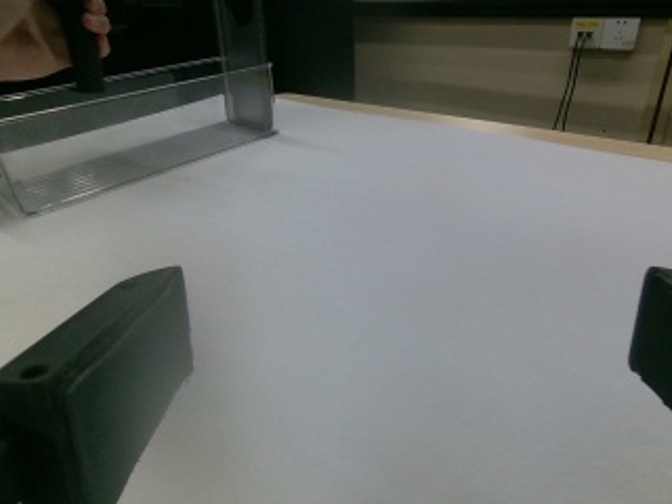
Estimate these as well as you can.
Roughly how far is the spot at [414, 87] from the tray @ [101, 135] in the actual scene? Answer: 145.9cm
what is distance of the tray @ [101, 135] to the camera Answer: 38.0cm
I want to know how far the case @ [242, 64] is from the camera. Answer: 48.2cm
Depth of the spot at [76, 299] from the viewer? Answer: 26.5cm
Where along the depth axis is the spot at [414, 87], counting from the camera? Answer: 166.0cm
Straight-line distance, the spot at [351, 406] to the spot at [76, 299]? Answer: 17.7cm
